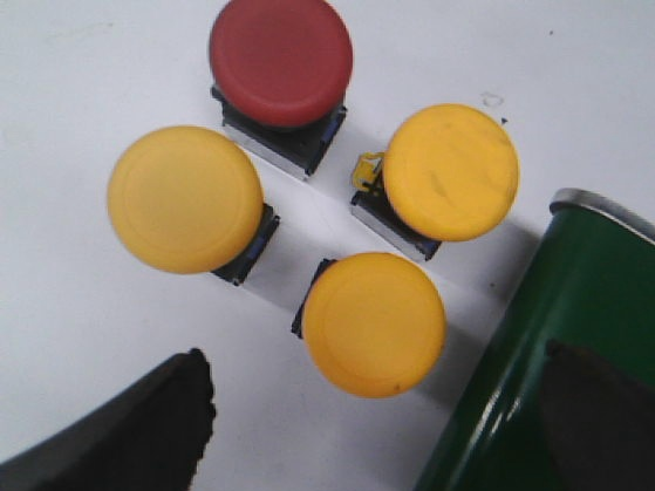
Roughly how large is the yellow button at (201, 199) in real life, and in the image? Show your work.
Real size ~ 3.8 cm
Endpoints: (108, 199), (261, 199)
Size in the image = 261 - 108 = 153 px
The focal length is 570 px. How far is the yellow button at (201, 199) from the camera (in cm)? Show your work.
Distance = focal length * real size / size in the image = 570 * 3.8 / 153 = 14.2 cm
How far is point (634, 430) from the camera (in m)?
0.09
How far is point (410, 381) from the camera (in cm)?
15.2
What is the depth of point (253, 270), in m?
0.22
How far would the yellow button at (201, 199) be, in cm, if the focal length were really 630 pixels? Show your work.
Distance = focal length * real size / size in the image = 630 * 3.8 / 153 = 15.6 cm
